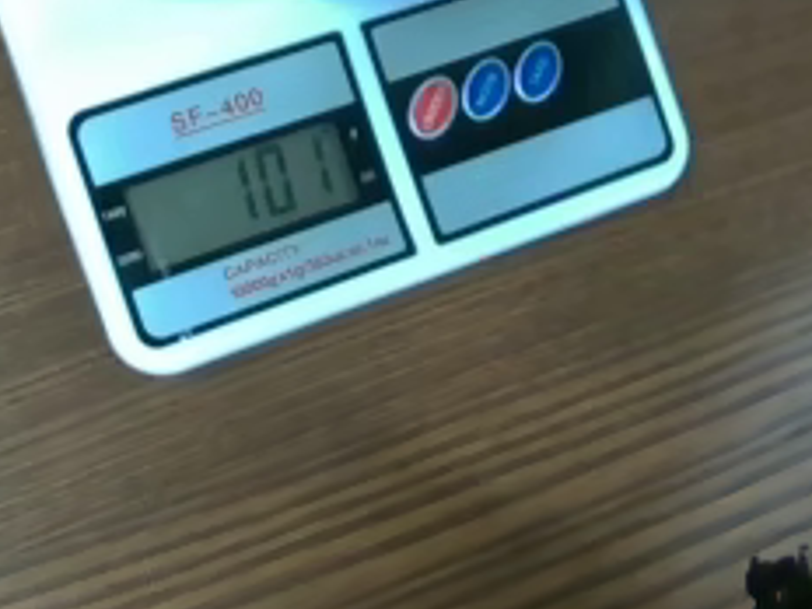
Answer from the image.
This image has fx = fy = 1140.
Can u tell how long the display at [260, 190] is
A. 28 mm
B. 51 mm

B

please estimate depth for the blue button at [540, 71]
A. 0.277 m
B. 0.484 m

A

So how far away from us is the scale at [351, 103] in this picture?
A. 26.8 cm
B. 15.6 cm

A

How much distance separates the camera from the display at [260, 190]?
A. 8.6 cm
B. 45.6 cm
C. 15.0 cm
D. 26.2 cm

D

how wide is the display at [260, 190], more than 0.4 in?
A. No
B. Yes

B

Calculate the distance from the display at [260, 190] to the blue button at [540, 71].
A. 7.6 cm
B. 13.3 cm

A

